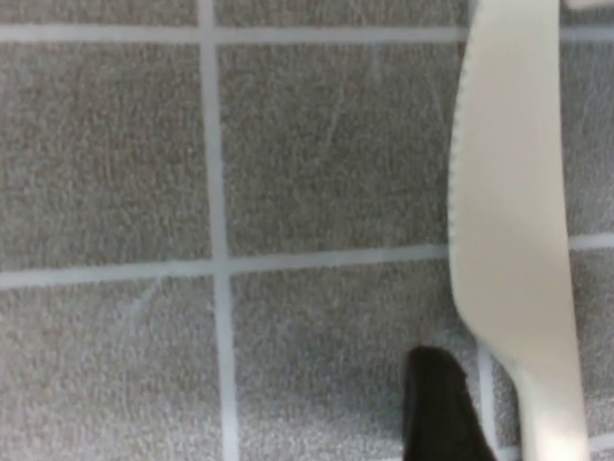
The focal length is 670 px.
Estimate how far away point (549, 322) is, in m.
0.12
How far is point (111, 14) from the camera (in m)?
0.11
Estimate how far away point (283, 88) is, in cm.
11.5
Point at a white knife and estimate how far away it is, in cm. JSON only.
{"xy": [515, 231], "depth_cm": 11.8}
